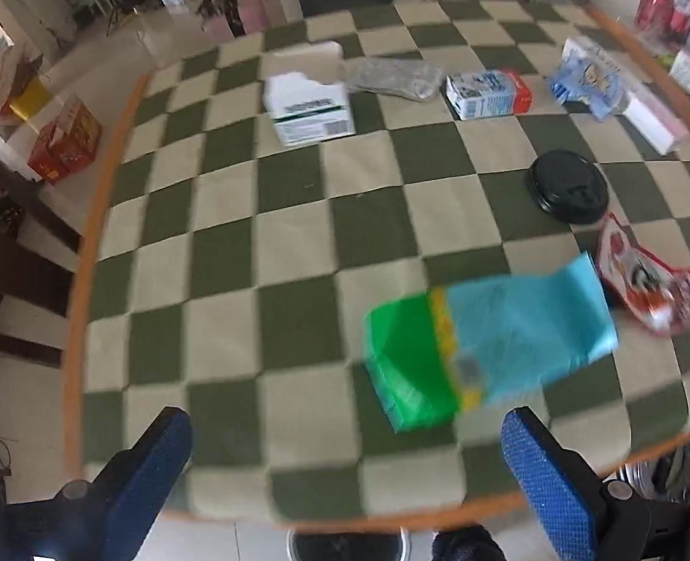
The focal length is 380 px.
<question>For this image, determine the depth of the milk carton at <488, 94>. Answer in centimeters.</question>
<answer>roughly 33 cm</answer>
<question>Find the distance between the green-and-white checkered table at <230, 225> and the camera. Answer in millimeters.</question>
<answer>roughly 337 mm</answer>
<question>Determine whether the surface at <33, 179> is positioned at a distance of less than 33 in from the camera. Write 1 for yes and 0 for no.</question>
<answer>0</answer>
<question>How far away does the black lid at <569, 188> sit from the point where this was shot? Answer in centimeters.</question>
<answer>roughly 29 cm</answer>
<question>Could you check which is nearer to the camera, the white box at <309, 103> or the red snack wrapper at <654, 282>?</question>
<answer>the red snack wrapper</answer>
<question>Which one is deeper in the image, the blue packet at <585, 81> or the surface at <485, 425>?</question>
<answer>the blue packet at <585, 81></answer>
